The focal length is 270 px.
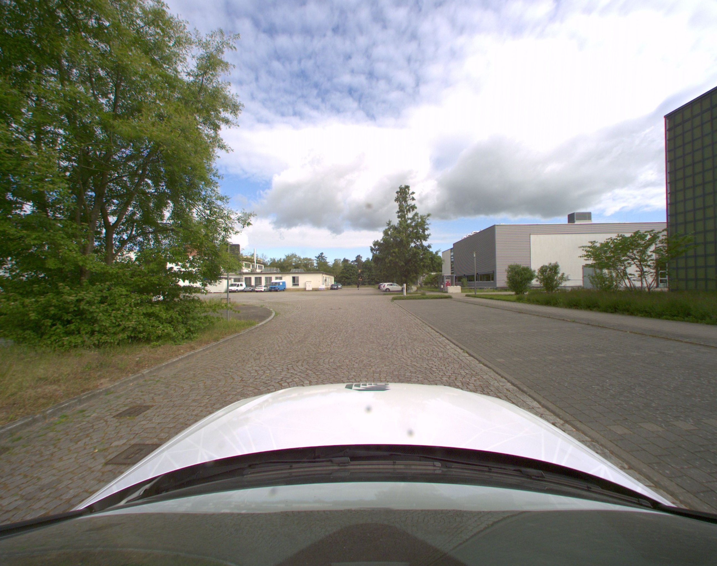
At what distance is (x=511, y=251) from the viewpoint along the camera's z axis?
3484 cm

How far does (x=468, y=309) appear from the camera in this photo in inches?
556

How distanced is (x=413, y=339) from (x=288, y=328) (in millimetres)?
4641

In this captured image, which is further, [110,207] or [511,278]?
[511,278]

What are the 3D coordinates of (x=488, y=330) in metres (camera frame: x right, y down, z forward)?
(3.69, 1.45, 7.95)

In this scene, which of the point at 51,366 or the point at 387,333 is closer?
the point at 51,366

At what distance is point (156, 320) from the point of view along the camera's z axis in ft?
20.6

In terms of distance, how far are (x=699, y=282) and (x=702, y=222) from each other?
298cm

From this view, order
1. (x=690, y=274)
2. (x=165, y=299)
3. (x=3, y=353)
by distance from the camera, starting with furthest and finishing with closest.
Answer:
1. (x=690, y=274)
2. (x=165, y=299)
3. (x=3, y=353)

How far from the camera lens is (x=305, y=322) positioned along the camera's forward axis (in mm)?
10717

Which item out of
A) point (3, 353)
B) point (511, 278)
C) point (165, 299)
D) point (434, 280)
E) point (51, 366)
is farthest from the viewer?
point (434, 280)

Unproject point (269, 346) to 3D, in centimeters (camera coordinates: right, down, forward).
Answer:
(-239, 162, 681)

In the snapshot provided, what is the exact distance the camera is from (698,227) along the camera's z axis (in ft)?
44.7

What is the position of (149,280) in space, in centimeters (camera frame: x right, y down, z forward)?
(-485, -3, 608)

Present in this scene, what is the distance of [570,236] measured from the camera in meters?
34.9

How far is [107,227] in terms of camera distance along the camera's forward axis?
6570 mm

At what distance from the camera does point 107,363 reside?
15.3ft

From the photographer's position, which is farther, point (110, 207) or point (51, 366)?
point (110, 207)

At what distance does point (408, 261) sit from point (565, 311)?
72.6 ft

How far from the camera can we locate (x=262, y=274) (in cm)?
6223

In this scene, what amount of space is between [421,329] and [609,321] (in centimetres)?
577

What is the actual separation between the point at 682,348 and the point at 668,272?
10581mm

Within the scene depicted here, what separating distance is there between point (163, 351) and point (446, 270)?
55929mm
